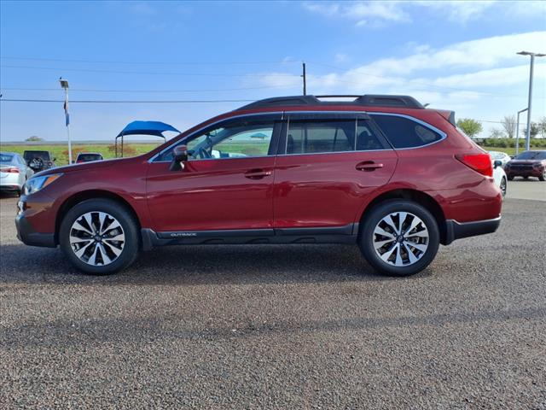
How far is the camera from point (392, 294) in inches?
156

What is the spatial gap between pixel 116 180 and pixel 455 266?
153 inches

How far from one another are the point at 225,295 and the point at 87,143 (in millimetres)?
77035

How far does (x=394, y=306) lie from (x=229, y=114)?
2576mm

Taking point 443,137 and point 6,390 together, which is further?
point 443,137

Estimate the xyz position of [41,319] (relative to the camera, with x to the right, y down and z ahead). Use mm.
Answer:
(-1827, 905, 3365)

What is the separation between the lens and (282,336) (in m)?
3.03

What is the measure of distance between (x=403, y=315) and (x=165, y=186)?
8.66 ft

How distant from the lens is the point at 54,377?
2.50 m

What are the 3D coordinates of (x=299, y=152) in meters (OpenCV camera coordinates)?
(0.28, -0.56, 4.52)

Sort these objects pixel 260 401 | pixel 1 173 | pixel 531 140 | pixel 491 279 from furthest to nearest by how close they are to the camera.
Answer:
pixel 531 140 → pixel 1 173 → pixel 491 279 → pixel 260 401

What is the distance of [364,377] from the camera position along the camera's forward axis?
2.48 m

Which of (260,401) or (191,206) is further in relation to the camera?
(191,206)

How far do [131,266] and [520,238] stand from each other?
5475 mm

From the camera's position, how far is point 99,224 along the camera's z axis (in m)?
4.50

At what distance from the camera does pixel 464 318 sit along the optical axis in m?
3.35

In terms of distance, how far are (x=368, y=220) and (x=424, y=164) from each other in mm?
818

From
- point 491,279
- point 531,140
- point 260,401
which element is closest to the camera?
point 260,401

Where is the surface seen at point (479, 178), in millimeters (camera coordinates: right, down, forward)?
(2141, -270, 4434)

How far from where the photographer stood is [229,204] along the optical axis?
4434 millimetres

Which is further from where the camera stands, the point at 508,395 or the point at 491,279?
the point at 491,279

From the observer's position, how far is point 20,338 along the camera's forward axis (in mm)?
3023

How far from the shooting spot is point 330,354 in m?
2.76
